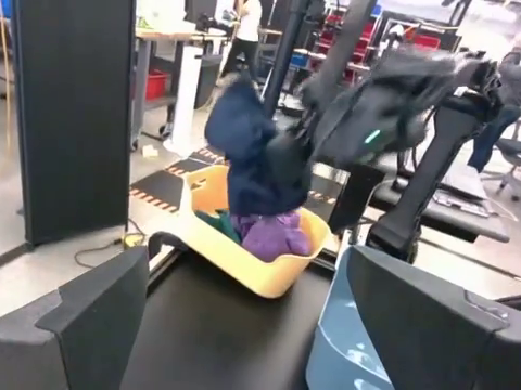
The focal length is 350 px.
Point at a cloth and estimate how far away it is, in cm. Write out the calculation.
Position in the image: (240, 129)
Edges: (218, 101), (276, 215)
Apparent size = sqrt((276 - 218)^2 + (215 - 101)^2) = 128 px
Real size ≈ 20.0 cm
Distance = focal length * real size / apparent size = 350 * 20.0 / 128 = 54.7 cm
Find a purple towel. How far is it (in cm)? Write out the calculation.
Position in the image: (274, 237)
Edges: (242, 239), (305, 235)
Apparent size = sqrt((305 - 242)^2 + (239 - 235)^2) = 63 px
Real size ≈ 10.6 cm
Distance = focal length * real size / apparent size = 350 * 10.6 / 63 = 58.9 cm
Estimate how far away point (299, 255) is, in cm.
58.4
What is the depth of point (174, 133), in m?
3.244
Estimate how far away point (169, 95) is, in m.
3.262
